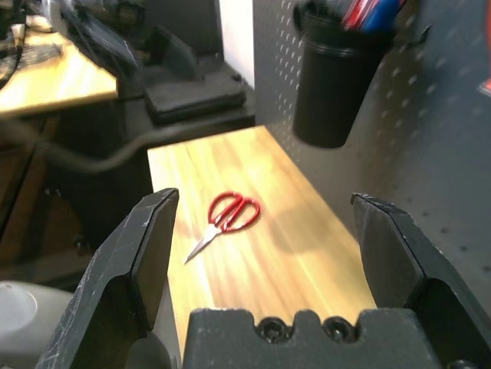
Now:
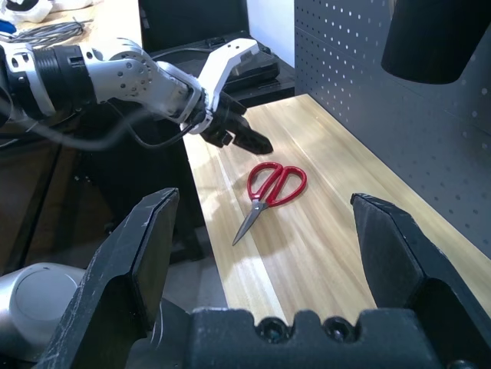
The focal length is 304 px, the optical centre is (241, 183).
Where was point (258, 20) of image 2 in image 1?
[231, 45]
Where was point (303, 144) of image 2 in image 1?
[255, 176]
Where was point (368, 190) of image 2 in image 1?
[303, 219]
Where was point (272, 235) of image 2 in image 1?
[219, 258]
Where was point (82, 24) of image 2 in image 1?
[59, 46]
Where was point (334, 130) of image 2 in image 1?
[282, 162]
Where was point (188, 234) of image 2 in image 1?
hidden
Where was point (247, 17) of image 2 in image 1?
[221, 41]
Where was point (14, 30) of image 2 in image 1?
out of view
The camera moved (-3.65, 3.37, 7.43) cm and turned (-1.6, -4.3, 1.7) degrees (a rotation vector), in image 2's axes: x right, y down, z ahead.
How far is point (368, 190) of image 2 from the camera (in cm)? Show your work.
Match in image 1: (303, 219)
Lens distortion: small
Without the rotation = (303, 219) rotated by (1.6, 4.3, -1.7) degrees = (328, 209)
Shift in x = 328 - 368 = -40 px
Pixels from centre = 328 - 241 = 87 px
Depth = (focal length * move right - pixels from centre * move ahead) / shift = (304 * (-3.65) - 87 * 7.43) / (-40) = (-1109.6 - 646.41) / (-40) = -1756.01 / (-40) = 43.9 cm
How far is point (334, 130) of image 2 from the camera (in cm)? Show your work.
Match in image 1: (282, 162)
Lens distortion: small
Without the rotation = (282, 162) rotated by (1.6, 4.3, -1.7) degrees = (305, 152)
Shift in x = 305 - 334 = -29 px
Pixels from centre = 305 - 241 = 64 px
Depth = (focal length * move right - pixels from centre * move ahead) / shift = (304 * (-3.65) - 64 * 7.43) / (-29) = (-1109.6 - 475.52) / (-29) = -1585.12 / (-29) = 54.7 cm
